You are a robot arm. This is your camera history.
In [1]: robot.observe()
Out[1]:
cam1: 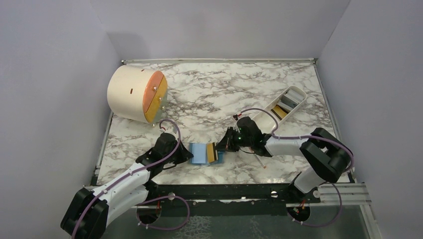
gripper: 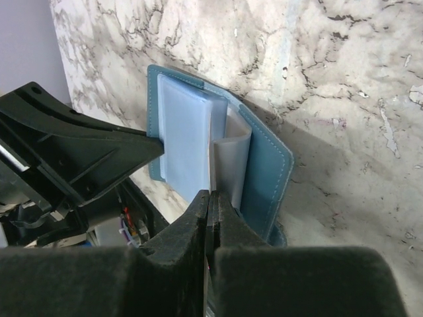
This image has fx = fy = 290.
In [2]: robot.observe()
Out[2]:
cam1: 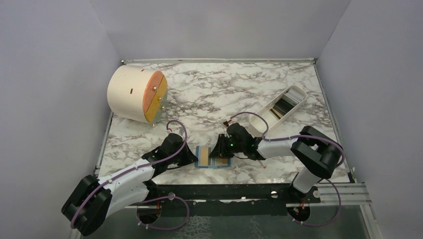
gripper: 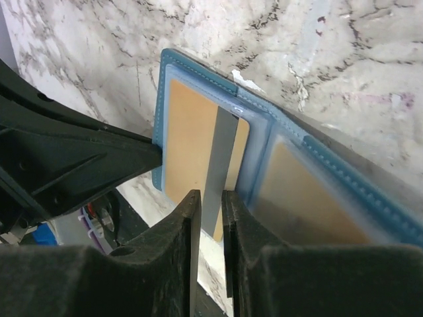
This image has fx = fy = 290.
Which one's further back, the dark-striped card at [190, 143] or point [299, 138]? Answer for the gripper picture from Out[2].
the dark-striped card at [190, 143]

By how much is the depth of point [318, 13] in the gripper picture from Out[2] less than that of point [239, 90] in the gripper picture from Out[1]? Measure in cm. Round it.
7 cm

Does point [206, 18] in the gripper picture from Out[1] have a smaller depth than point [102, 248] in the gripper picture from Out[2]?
yes

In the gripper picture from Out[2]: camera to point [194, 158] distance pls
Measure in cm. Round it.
16 cm

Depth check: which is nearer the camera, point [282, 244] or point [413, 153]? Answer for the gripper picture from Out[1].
point [413, 153]

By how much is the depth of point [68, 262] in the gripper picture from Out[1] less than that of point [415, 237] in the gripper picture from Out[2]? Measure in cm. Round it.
6 cm

